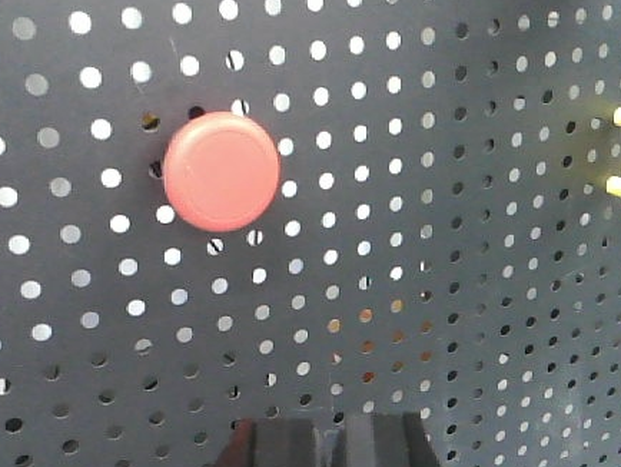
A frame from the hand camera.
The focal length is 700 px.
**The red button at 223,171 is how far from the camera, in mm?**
225 millimeters.

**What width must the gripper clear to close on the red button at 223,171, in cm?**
3.9 centimeters.

